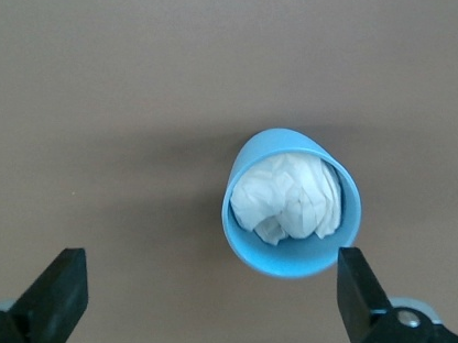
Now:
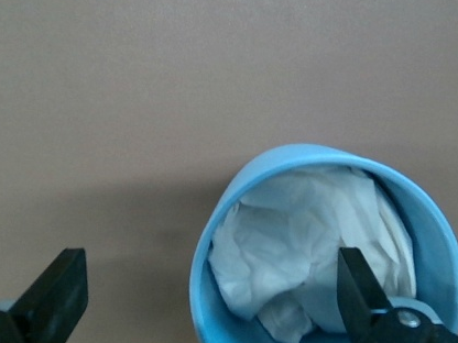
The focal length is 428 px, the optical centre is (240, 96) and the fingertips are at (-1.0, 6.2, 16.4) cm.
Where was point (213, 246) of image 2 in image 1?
[232, 193]
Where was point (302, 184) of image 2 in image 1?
[281, 157]
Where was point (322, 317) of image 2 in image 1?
[291, 230]
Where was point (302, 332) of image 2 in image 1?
[279, 238]
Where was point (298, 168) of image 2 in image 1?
[282, 152]
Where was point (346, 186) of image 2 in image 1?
[307, 159]
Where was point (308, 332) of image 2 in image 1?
[283, 238]
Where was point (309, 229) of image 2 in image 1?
[285, 182]
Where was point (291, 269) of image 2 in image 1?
[274, 204]
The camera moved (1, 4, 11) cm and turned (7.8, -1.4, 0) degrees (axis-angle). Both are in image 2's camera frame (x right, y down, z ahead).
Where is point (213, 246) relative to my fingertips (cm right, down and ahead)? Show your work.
Same point in image 1: (232, 193)
Lens distortion: small
With the camera's turn undone = (232, 193) rotated by (-7.8, 1.4, 0) degrees = (242, 257)
Shift in x = 242 - 213 = 29 px
Pixels from centre = 242 - 240 = 2 px
Depth = (focal length × move right - pixels from centre × move ahead) / shift = (428 × 1 - 2 × 11) / 29 = (428 - 22) / 29 = 406 / 29 = 14.0 cm
Right of the camera = (x - centre x) × depth / focal length = (213 - 240) × 14.0 / 428 = -0.9 cm
Down from the camera = (y - centre y) × depth / focal length = (246 - 96) × 14.0 / 428 = 4.9 cm
Offset = (right, down, depth) - fingertips = (-0.9, 4.9, 14.0) - (-1.0, 6.2, 16.4) = (0.1, -1.3, -2.4) cm
Between the fingers? maybe
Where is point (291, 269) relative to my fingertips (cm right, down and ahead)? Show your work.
Same point in image 1: (274, 204)
Lens distortion: small
With the camera's turn undone = (274, 204) rotated by (-7.8, 1.4, 0) degrees = (286, 269)
Shift in x = 286 - 291 = -5 px, too small to triangulate
Depth ≈ 14.8 cm
Right of the camera = (x - centre x) × depth / focal length = (291 - 240) × 14.8 / 428 = 1.8 cm
Down from the camera = (y - centre y) × depth / focal length = (269 - 96) × 14.8 / 428 = 6.0 cm
Offset = (right, down, depth) - fingertips = (1.8, 6.0, 14.8) - (-1.0, 6.2, 16.4) = (2.8, -0.2, -1.6) cm
Between the fingers? maybe
